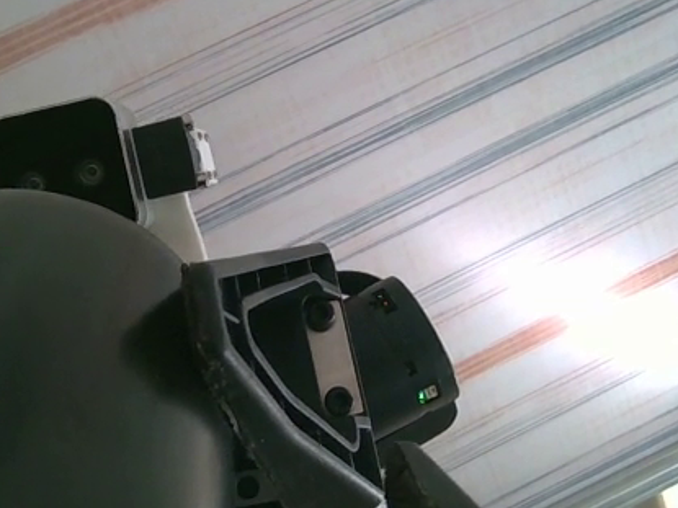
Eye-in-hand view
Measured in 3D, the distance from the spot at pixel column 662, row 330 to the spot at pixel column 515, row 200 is 28.1 centimeters.
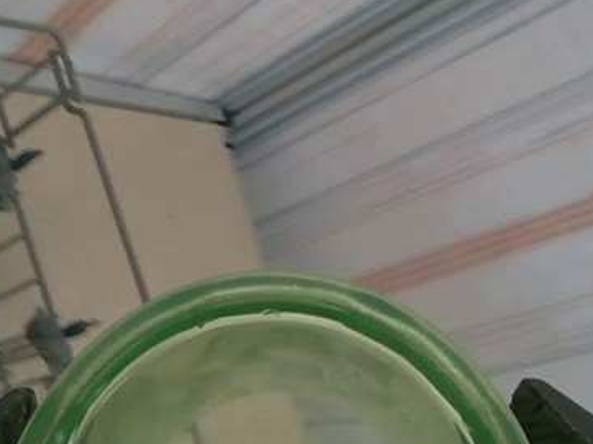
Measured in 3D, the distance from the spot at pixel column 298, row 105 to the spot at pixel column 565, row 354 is 39.1 centimeters.
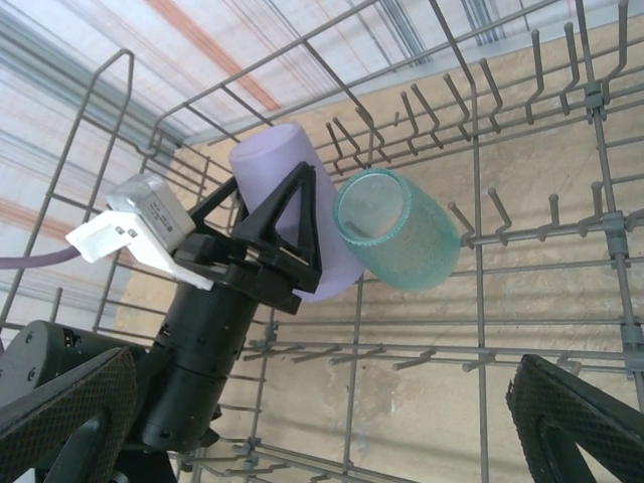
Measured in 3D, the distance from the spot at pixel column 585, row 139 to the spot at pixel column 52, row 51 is 77.4 centimeters.
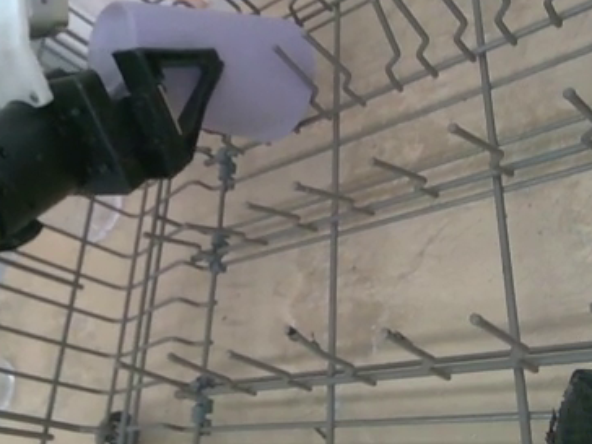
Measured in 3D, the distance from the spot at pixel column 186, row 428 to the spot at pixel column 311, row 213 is 18.2 centimeters.
